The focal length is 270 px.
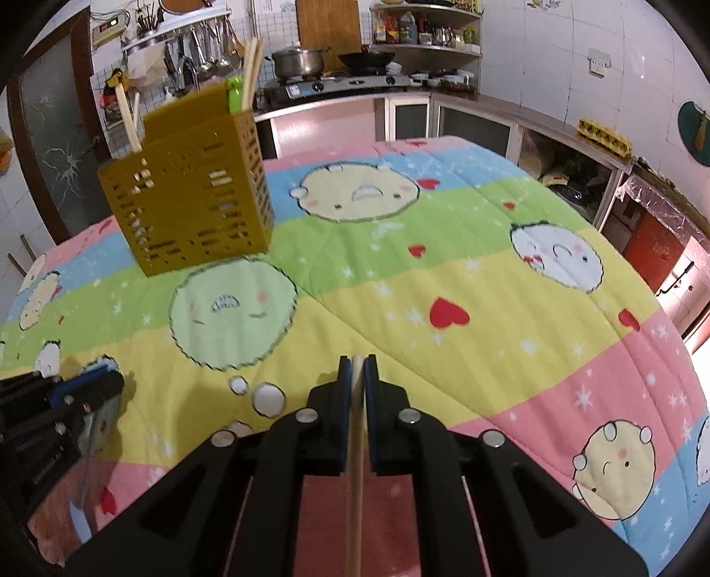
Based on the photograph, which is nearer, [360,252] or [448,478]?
[448,478]

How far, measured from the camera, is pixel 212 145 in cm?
16.9

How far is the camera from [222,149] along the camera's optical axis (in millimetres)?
173

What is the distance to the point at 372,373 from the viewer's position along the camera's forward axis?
0.105 meters

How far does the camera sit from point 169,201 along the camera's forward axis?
18.9cm

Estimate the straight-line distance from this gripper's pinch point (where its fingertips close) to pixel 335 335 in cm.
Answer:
4.8

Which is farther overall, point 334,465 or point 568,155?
point 568,155

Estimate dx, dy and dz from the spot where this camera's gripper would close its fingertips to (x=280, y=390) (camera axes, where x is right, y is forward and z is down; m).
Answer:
(-0.046, 0.021, 0.022)

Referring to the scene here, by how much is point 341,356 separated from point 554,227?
252 millimetres

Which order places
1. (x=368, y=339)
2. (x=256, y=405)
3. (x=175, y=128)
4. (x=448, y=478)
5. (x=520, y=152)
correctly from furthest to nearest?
(x=520, y=152) → (x=175, y=128) → (x=368, y=339) → (x=256, y=405) → (x=448, y=478)

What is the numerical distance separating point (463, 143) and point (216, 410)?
1.590 ft

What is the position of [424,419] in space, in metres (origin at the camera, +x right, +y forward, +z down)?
(0.021, 0.076, 0.040)

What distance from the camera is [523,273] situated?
19.0 cm

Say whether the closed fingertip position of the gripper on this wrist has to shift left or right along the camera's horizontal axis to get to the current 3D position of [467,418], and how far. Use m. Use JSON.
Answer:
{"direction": "right", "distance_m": 0.060}

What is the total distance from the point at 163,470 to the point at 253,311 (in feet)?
0.438

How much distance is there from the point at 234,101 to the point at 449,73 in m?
1.921

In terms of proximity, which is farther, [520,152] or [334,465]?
[520,152]

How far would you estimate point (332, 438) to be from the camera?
0.072 metres

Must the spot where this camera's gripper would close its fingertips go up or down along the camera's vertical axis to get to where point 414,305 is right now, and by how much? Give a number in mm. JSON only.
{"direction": "up", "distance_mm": 27}

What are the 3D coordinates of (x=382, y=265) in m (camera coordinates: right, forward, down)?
(0.021, 0.211, -0.020)

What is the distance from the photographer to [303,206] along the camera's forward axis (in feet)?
0.942

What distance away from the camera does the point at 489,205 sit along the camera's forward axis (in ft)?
0.842

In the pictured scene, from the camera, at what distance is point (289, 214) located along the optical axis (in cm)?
28.1

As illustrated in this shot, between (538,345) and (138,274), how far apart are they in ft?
1.252

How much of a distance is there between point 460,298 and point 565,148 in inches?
62.41

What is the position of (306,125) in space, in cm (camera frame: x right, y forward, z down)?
(-21.6, 103.4, -72.9)

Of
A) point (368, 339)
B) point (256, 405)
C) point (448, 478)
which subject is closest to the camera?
point (448, 478)
